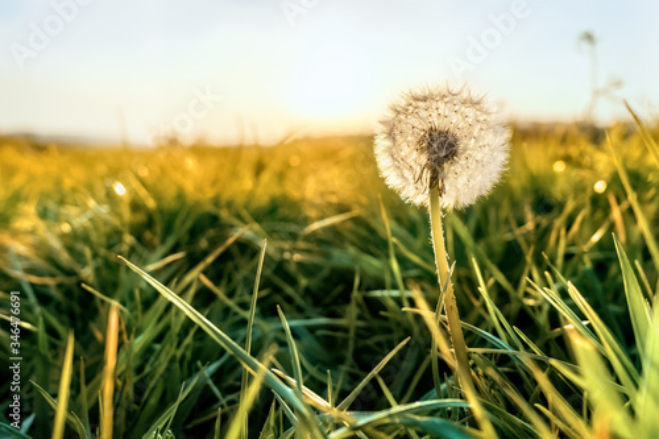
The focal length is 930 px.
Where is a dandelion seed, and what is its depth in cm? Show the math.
Location: (442, 146)
Endpoints: (376, 143), (506, 152)
Apparent size = sqrt((506 - 376)**2 + (152 - 143)**2) = 130 px
Real size ~ 4.4 cm
Distance = focal length * real size / apparent size = 930 * 4.4 / 130 = 31.5 cm
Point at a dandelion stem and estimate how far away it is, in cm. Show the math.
Location: (448, 290)
Endpoints: (430, 193), (464, 385)
Apparent size = sqrt((464 - 430)**2 + (385 - 193)**2) = 195 px
Real size ~ 6.5 cm
Distance = focal length * real size / apparent size = 930 * 6.5 / 195 = 31.0 cm
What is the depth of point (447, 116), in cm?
31.4
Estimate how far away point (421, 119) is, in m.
0.314
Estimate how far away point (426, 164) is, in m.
0.310
